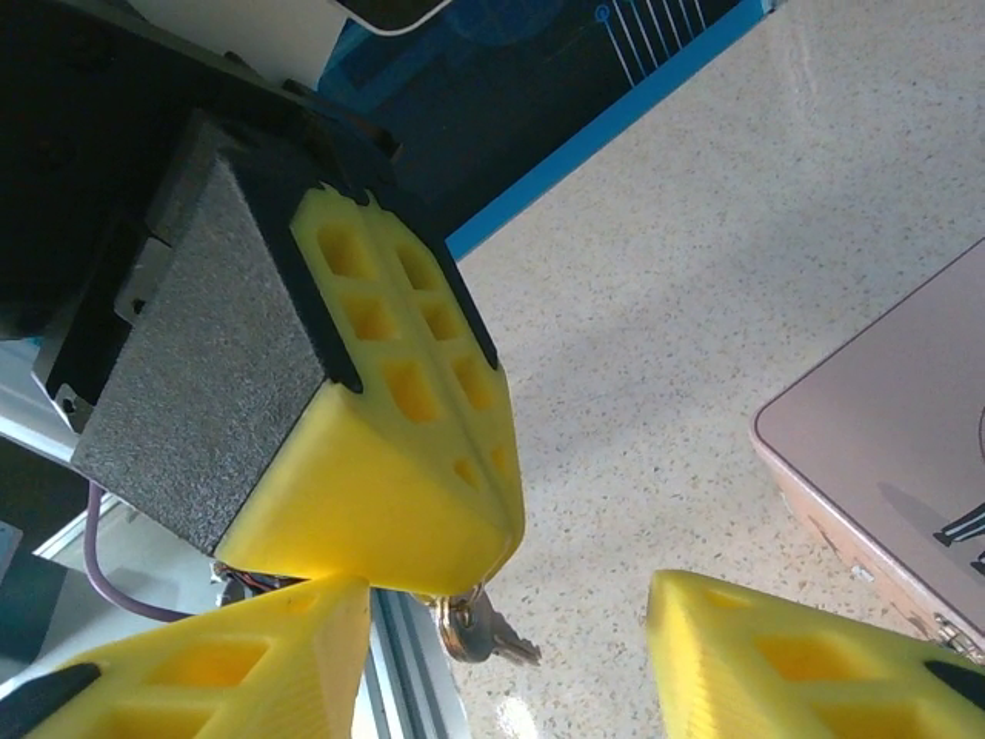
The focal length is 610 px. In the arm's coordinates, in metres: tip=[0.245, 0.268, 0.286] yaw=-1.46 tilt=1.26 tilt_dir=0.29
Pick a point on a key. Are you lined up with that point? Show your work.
Key: pixel (480, 628)
Going straight down, the gripper lands at: (503, 599)
Gap right in the image ≈ -0.008 m
Gap up in the image ≈ 0.000 m
Image right, in the arm's axes = (cos(yaw), sin(yaw)) = (cos(-1.46), sin(-1.46)) = (0.111, -0.994)
Image up, in the arm's axes = (-sin(yaw), cos(yaw)) = (0.994, 0.111)
Move = gap right × image right + gap up × image up = -0.008 × (0.111, -0.994) + 0.000 × (0.994, 0.111) = (-0.001, 0.008) m
New position = tip + move = (0.245, 0.268) + (-0.001, 0.008) = (0.244, 0.276) m
Length of the move = √((-0.001)² + 0.008²) = 0.008 m
Lined up (within 0.02 m)? 0.008 < 0.02, so yes
